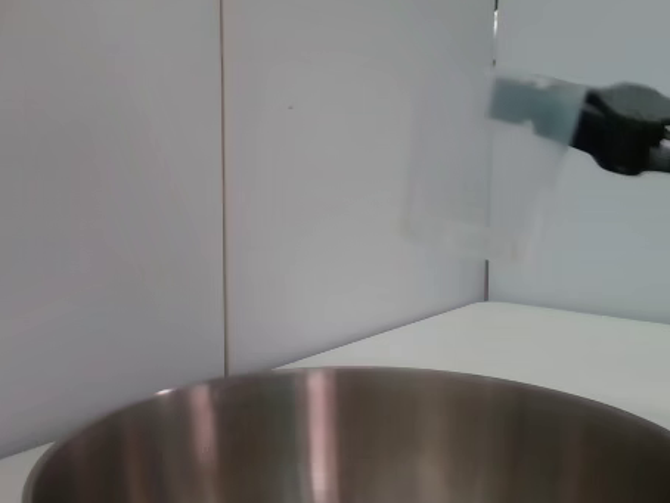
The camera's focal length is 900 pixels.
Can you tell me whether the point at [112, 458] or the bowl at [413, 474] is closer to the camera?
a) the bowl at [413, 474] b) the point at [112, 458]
b) the point at [112, 458]
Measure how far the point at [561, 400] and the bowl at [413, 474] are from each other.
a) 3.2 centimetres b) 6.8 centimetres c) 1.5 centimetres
b) 6.8 centimetres
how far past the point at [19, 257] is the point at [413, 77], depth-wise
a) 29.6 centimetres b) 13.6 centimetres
a) 29.6 centimetres
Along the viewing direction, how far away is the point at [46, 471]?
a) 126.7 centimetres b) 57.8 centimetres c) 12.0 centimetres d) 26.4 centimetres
d) 26.4 centimetres
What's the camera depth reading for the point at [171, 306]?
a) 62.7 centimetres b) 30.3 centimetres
a) 62.7 centimetres
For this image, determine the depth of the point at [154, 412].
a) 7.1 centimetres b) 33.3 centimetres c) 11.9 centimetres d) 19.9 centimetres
b) 33.3 centimetres
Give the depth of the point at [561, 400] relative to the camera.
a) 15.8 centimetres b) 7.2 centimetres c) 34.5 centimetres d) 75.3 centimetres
c) 34.5 centimetres
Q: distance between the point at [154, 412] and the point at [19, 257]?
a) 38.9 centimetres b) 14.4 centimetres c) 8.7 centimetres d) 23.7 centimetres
d) 23.7 centimetres
